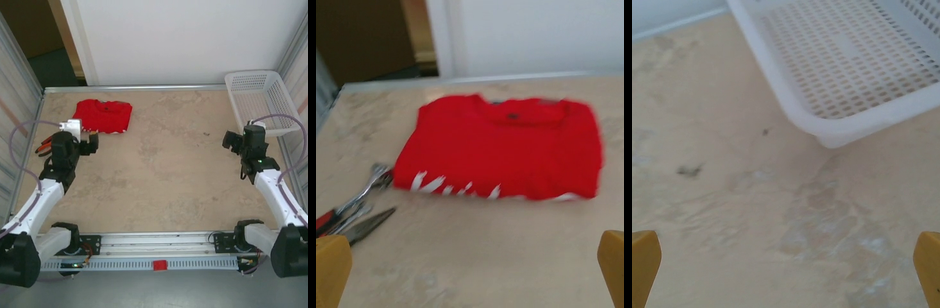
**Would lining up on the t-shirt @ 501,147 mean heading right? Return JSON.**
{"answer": true}

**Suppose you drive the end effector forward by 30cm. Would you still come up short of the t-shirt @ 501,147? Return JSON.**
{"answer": false}

